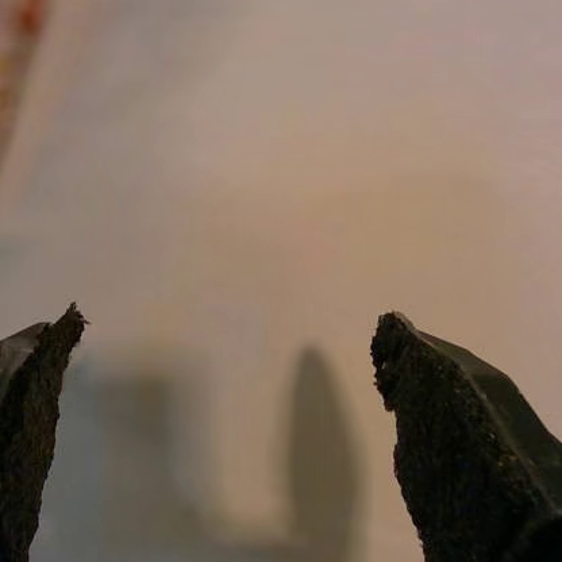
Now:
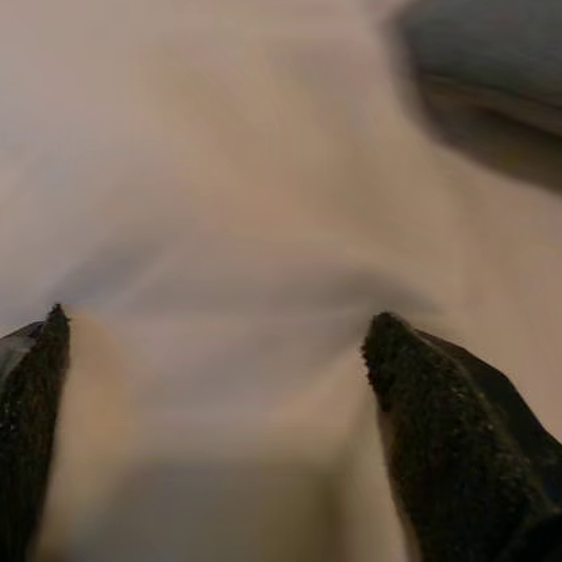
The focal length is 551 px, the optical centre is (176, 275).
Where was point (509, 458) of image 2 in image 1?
on the gripper
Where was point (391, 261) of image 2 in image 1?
out of view
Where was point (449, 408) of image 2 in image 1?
on the gripper
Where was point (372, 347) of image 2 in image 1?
on the gripper
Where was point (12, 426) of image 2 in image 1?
on the gripper
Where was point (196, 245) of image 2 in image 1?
out of view
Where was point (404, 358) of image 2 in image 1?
on the gripper
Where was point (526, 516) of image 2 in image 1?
on the gripper
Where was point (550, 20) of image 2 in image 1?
out of view
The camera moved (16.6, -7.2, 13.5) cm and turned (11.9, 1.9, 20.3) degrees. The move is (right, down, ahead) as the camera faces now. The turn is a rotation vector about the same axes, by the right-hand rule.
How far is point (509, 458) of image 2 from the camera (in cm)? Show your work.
Match in image 1: it moves with the camera, so can't triangulate
Depth by eye: about 7.0 cm
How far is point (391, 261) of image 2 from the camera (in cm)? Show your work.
Match in image 1: out of view, so can't triangulate
Depth by eye: about 11.4 cm
